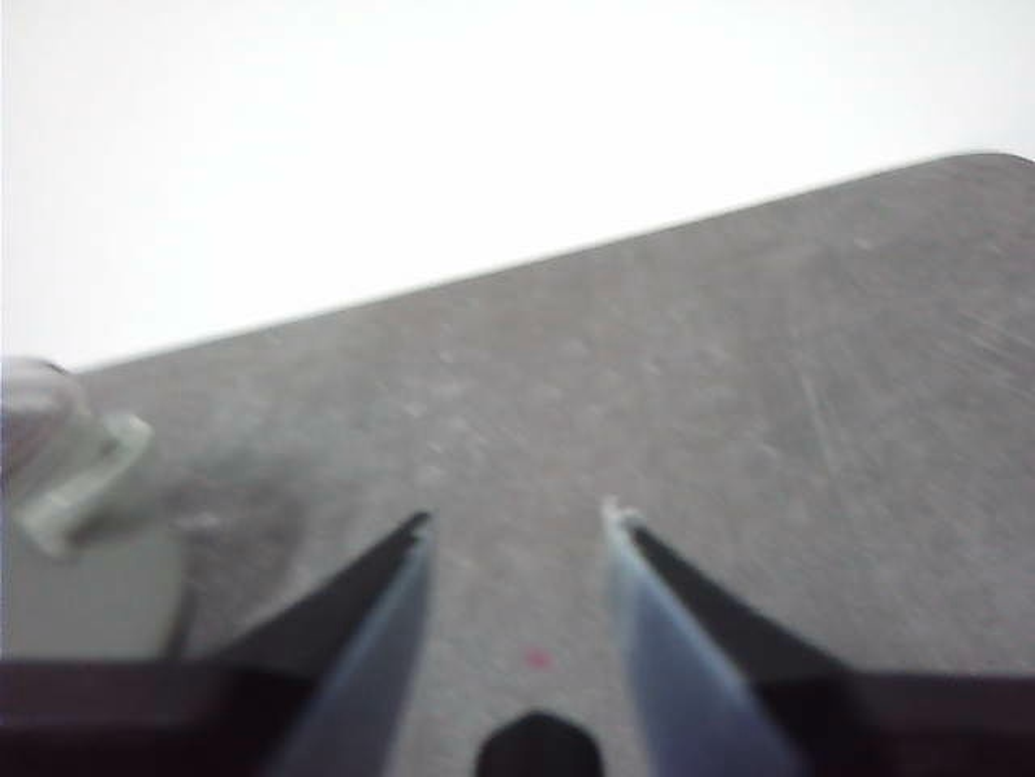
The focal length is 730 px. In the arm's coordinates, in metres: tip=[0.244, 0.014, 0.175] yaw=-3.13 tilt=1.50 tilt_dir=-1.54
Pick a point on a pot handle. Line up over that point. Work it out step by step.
Pot handle: at (71, 468)
Spot straight below the gripper: below the picture
Offset right in the picture ≈ -0.216 m
Offset up in the picture ≈ 0.166 m
Picture right, in the arm's axes = (cos(yaw), sin(yaw)) = (cos(-3.13), sin(-3.13)) = (-1.000, -0.012)
Picture up, in the arm's axes = (-sin(yaw), cos(yaw)) = (0.012, -1.000)
Move = offset right · picture right + offset up · picture up = -0.216 · (-1.000, -0.012) + 0.166 · (0.012, -1.000) = (0.218, -0.163) m
Target = tip + move = (0.244, 0.014) + (0.218, -0.163) = (0.462, -0.149) m
Length of the move = √(0.218² + (-0.163)²) = 0.272 m
Lined up before moving (within 0.02 m)? 0.272 ≥ 0.02, so no
